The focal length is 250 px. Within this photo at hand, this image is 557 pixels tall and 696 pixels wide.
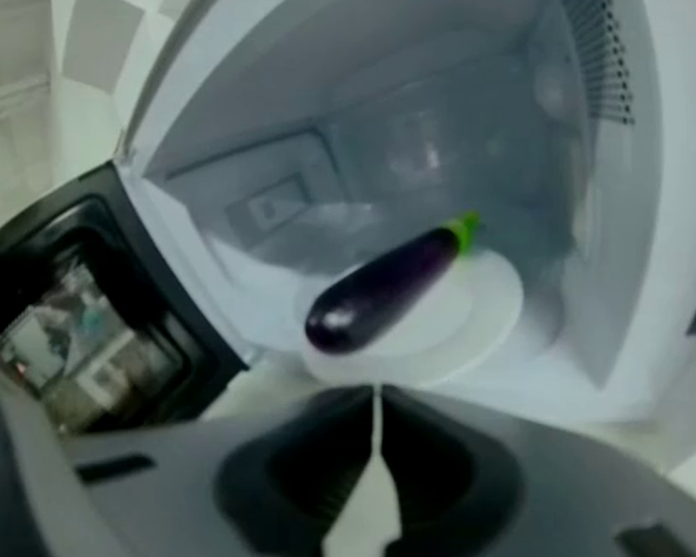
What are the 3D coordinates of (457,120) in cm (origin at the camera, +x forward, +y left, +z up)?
(23.0, -11.9, 17.5)

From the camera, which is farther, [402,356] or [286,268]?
[286,268]

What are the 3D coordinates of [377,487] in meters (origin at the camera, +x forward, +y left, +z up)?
(0.124, -0.015, -0.124)

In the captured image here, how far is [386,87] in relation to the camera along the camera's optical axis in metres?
0.232

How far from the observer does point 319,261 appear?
0.301 m

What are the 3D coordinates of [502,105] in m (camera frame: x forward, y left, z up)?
(0.192, -0.153, 0.175)

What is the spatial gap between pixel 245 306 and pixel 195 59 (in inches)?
8.03

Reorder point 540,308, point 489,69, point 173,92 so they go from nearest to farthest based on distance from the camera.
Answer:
point 173,92, point 540,308, point 489,69

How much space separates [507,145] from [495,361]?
0.750 feet

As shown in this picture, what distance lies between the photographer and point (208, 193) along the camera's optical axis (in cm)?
21.4

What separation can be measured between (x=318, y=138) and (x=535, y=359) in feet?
1.084

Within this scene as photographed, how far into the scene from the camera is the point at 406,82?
0.222 meters

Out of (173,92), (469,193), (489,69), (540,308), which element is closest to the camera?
(173,92)

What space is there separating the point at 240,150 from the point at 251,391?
0.775 ft

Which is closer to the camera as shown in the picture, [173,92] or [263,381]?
[173,92]

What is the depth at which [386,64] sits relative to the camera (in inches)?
7.57

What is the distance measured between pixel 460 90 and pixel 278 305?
296 millimetres

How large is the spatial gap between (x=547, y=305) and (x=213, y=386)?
28.9cm

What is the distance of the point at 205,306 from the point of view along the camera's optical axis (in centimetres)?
21.7

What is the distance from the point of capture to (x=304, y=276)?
28.4 cm

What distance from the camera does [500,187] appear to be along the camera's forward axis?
24.3 centimetres

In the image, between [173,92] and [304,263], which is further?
[304,263]

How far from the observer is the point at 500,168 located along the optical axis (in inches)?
9.15
